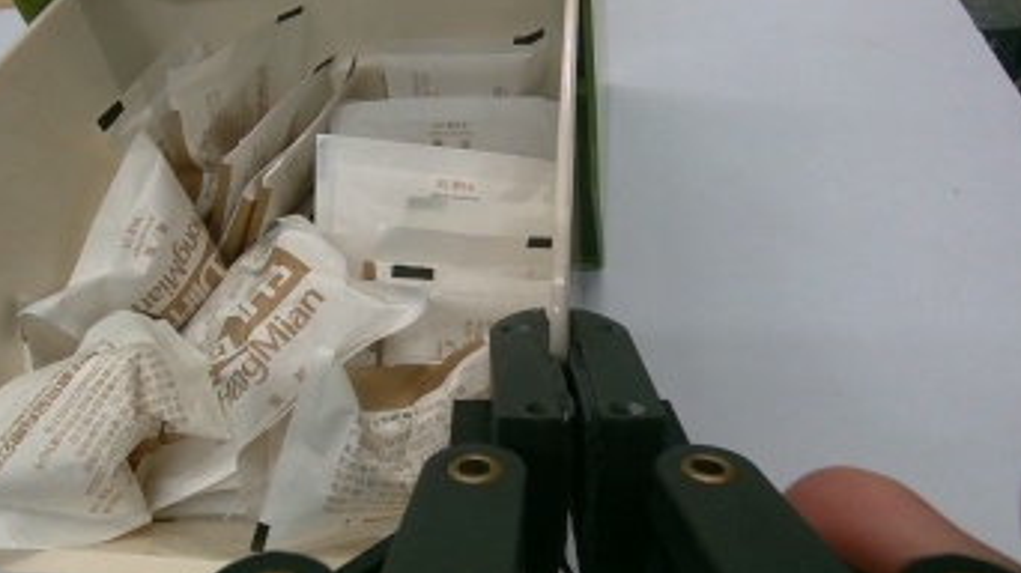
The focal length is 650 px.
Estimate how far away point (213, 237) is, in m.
0.201
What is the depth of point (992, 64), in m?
0.272
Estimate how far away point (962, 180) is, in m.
0.236
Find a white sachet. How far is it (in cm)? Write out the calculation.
Pixel: (25, 481)
Opposite edges: (0, 387), (137, 525)
Apparent size = √((137 - 0)² + (525 - 387)²) = 194 px
Actual size ≈ 4.2 cm
Distance from the camera = focal length · actual size / apparent size = 650 · 4.2 / 194 = 14.1 cm
